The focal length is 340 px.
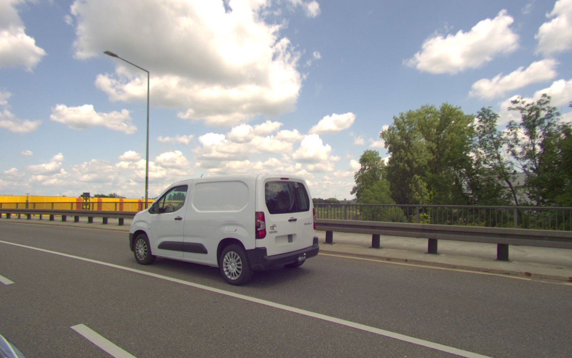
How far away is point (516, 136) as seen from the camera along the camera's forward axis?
3141 centimetres

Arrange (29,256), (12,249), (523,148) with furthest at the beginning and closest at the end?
(523,148), (12,249), (29,256)

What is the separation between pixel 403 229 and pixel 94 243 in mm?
9183

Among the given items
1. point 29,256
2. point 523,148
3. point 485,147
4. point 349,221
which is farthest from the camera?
point 485,147

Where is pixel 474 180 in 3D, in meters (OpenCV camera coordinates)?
(19.86, 0.13, 35.88)

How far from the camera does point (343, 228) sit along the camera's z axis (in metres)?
4.82

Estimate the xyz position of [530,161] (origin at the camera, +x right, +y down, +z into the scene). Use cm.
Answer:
(2301, -163, 3212)

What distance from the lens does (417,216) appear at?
10285mm

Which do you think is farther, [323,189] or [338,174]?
[338,174]

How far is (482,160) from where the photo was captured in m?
31.2

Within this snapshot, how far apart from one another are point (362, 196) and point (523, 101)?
116ft

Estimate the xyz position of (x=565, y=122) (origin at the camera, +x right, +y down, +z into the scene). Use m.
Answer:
(23.60, -4.56, 28.87)

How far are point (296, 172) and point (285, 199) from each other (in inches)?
16.1

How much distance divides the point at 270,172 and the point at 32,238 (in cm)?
1144

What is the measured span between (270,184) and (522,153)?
109 ft

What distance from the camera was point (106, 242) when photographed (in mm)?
10581

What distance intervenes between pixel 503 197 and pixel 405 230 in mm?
34894

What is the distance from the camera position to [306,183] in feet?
15.4

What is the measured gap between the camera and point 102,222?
18.0m

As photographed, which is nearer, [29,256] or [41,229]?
[29,256]

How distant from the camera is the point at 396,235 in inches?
304

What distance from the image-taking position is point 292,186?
4808 millimetres

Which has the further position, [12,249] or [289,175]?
[12,249]
